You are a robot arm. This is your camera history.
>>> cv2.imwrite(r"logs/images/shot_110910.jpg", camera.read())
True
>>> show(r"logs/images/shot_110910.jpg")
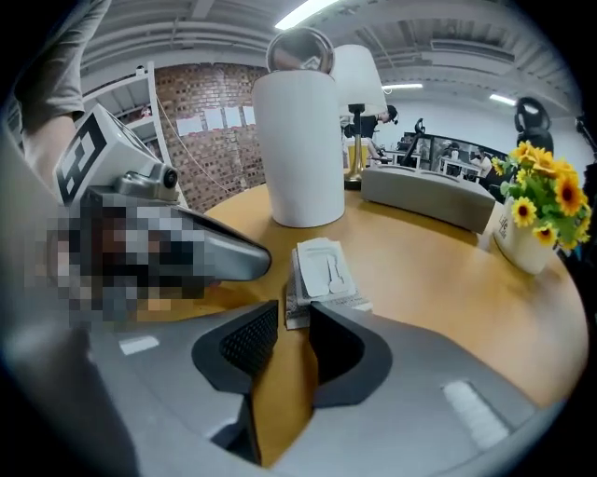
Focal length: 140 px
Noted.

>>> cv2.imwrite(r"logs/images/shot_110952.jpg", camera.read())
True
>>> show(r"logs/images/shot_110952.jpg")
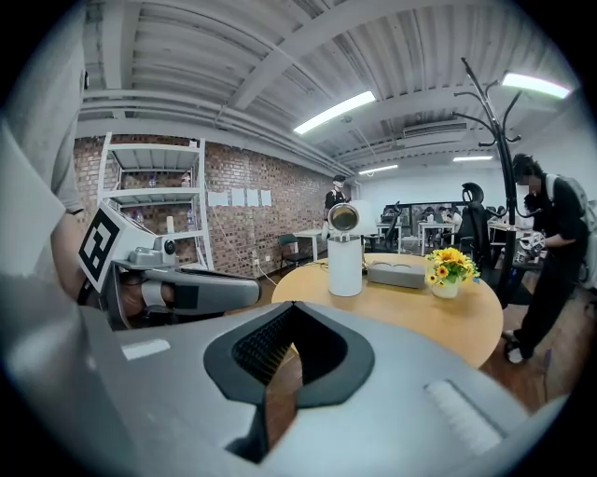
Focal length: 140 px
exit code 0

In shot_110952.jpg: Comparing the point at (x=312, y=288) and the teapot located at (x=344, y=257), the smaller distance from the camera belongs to the teapot located at (x=344, y=257).
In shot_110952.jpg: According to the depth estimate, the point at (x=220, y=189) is 194.5 cm from the camera.
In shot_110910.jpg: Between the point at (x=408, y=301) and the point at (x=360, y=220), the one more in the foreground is the point at (x=408, y=301).
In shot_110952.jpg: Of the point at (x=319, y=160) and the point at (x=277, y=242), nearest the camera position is the point at (x=277, y=242).
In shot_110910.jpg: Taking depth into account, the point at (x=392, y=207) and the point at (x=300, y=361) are 28.6 cm apart.
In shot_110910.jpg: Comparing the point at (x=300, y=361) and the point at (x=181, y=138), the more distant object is the point at (x=181, y=138).
